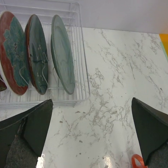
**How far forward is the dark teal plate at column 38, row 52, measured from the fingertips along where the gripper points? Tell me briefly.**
Still 24.6 cm.

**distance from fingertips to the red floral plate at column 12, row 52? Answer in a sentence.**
The red floral plate at column 12, row 52 is 32.8 cm away.

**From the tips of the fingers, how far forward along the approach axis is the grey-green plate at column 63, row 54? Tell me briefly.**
Looks like 22.3 cm.

